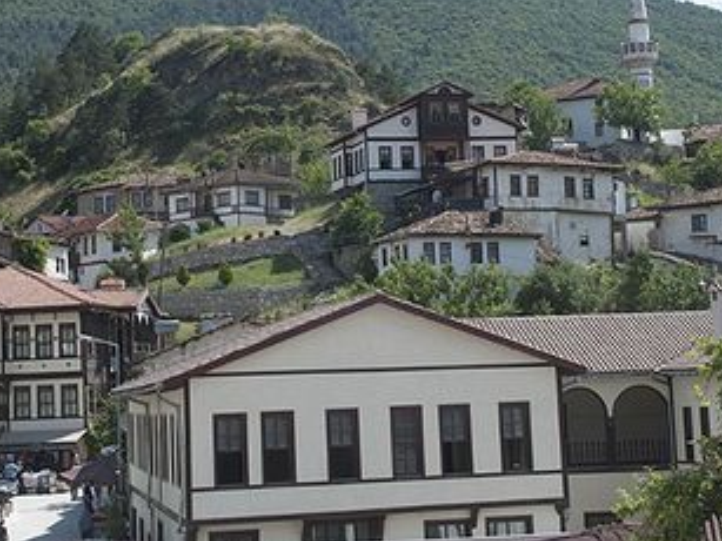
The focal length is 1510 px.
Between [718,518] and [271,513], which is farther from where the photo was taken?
[271,513]

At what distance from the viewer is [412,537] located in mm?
31965

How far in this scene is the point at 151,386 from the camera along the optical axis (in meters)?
33.8

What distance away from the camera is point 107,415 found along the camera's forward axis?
66.4m

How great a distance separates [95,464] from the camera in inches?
2030

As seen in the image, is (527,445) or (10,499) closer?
(527,445)

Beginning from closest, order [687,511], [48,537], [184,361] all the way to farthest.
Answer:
[687,511] < [184,361] < [48,537]

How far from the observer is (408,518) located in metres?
32.0

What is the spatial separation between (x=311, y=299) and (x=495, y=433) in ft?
148

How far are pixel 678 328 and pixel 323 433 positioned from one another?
45.2 feet

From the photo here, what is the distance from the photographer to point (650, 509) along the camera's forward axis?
14.8m

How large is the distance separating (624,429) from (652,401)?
1.07 meters

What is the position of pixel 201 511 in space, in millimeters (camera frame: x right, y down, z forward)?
(-3234, 4865, 30685)

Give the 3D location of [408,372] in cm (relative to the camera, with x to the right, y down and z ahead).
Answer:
(99, 217, 3234)

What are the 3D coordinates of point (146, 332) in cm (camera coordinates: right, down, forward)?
(-1126, 328, 7944)

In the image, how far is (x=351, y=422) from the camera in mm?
31941

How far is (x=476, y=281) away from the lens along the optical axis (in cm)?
6859

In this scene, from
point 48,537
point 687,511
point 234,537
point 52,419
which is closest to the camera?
point 687,511

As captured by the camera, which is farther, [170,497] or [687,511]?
[170,497]

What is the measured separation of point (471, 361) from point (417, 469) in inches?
102

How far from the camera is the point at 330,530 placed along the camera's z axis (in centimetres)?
3169

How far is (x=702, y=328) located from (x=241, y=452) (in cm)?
1540

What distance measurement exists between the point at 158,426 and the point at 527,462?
8.76 m
